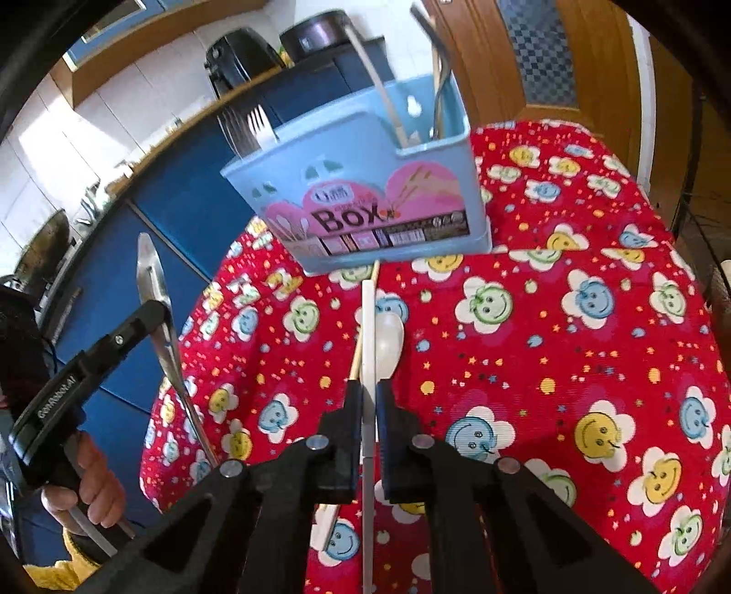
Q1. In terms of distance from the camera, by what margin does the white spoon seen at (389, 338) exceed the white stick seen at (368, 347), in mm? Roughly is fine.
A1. 52

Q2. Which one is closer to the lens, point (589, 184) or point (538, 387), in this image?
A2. point (538, 387)

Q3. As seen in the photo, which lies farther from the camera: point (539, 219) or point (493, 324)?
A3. point (539, 219)

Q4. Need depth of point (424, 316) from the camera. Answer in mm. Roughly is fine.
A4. 193

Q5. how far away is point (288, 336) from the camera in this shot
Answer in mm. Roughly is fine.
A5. 239

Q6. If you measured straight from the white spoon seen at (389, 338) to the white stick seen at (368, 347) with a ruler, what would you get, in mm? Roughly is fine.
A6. 54

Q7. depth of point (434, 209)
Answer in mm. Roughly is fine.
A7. 181

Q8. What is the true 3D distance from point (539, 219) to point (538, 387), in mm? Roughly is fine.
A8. 155

